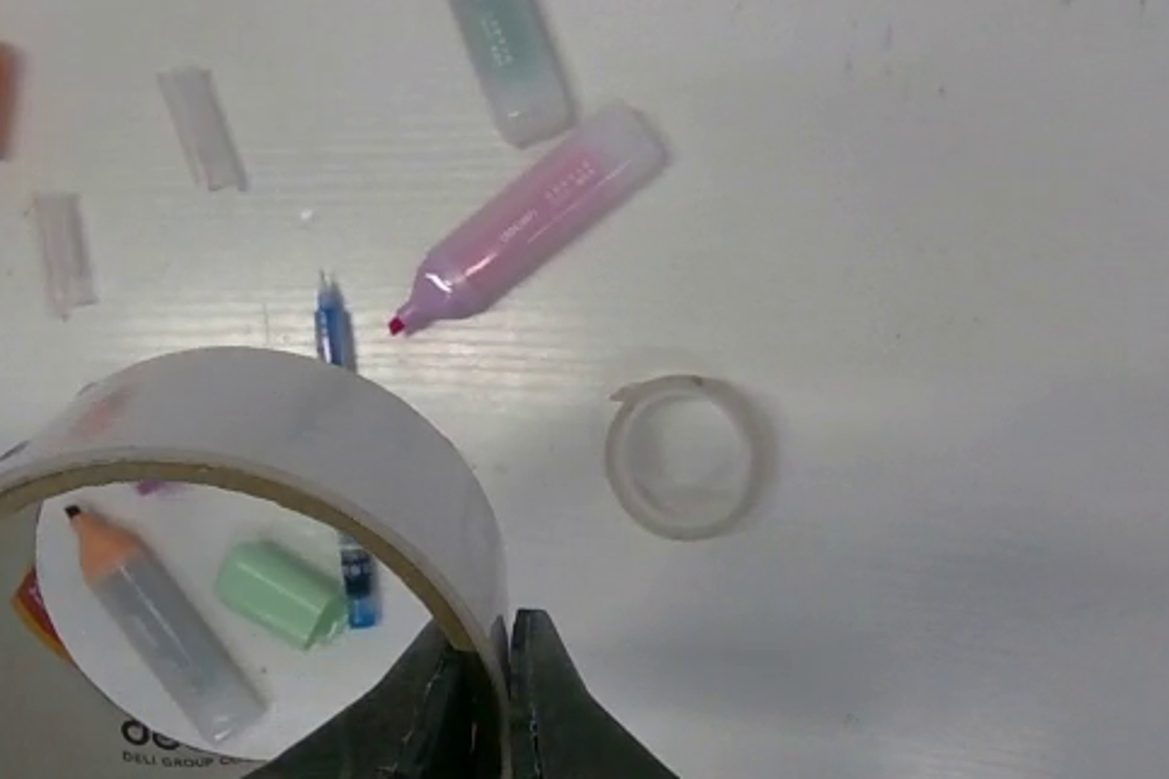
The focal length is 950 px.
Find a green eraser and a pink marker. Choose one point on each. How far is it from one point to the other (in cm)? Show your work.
Green eraser: pixel (274, 589), depth ≈ 32.6 cm
Pink marker: pixel (613, 153), depth ≈ 29.9 cm
Offset in the image plane ≈ 18.0 cm
Depth offset = 32.6 - 29.9 = 2.7 cm
Total distance = √(offset in the image plane² + depth offset²) = √(18.0² + 2.7²) = 18.2 cm
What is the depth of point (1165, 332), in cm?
28.1
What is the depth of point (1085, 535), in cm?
29.2
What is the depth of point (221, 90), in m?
0.32
